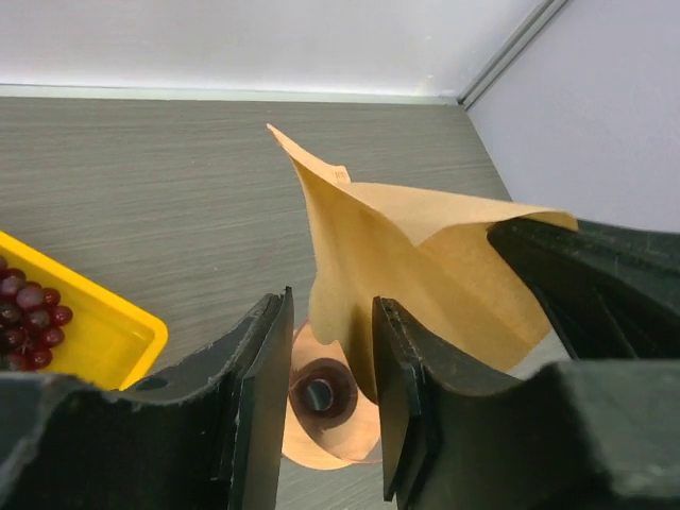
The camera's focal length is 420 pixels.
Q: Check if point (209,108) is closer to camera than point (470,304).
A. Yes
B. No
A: B
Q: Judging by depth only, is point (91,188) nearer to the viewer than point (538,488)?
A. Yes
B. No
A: B
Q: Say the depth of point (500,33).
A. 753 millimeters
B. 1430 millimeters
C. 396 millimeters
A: A
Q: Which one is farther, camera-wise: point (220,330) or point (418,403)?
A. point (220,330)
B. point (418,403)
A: A
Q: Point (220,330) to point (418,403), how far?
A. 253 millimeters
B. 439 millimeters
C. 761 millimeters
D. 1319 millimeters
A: B
